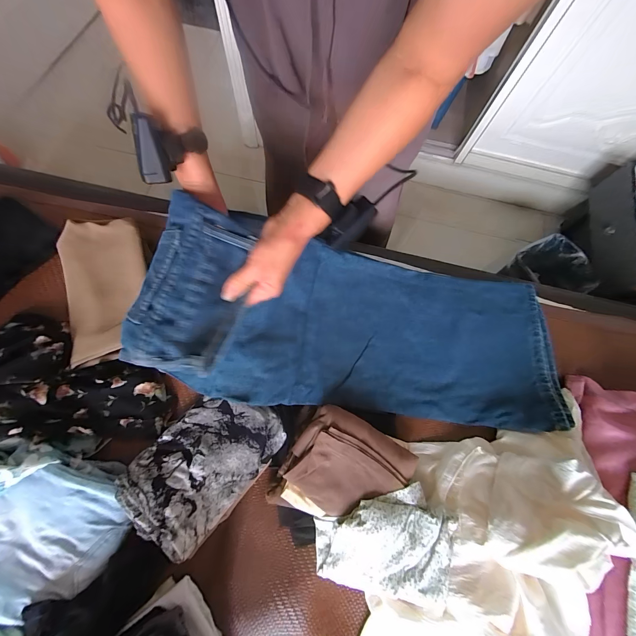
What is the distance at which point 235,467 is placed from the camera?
0.51 meters

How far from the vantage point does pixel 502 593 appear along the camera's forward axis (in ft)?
1.36

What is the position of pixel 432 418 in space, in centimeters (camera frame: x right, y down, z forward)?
(22.0, 19.4, 55.9)

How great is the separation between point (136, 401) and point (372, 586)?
0.50 metres

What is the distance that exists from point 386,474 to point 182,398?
15.46 inches

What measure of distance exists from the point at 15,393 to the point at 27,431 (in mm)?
63

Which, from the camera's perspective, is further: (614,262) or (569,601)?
(614,262)

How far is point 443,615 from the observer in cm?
43.0

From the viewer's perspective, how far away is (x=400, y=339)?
59.7 cm

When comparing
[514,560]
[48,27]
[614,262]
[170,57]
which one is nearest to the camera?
[170,57]

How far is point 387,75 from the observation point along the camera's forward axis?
0.28 m

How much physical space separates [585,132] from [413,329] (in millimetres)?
841

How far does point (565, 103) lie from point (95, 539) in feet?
4.70

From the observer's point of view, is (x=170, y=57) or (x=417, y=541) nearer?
(x=170, y=57)

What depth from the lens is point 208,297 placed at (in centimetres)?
34.7

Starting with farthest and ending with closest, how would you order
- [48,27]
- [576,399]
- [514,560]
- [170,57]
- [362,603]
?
[48,27], [576,399], [362,603], [514,560], [170,57]

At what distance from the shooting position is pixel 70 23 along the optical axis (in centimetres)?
114.8

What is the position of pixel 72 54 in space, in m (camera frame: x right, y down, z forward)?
(-0.981, -1.054, 1.166)

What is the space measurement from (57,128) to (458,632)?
1.83m

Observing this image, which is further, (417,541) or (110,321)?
(110,321)

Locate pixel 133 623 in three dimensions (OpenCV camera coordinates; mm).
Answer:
(-277, 457, 436)

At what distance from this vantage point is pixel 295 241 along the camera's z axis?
327 mm

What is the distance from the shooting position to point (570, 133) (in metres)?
0.86
